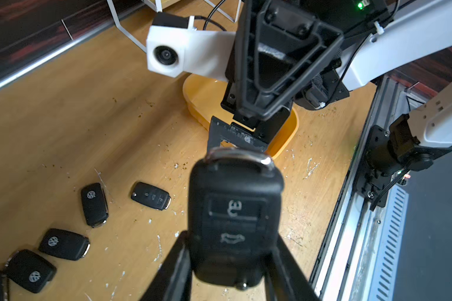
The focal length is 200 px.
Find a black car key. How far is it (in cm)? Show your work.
Location: (64, 244)
Endpoints: (43, 238), (86, 251)
Apparent size = √((86 - 43)² + (251 - 238)²) = 45 px
Real size ≈ 7.0 cm
Depth = focal length × real size / apparent size = 200 × 7.0 / 45 = 31.1 cm
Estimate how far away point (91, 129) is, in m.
0.410
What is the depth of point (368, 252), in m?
0.385
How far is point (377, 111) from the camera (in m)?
0.555
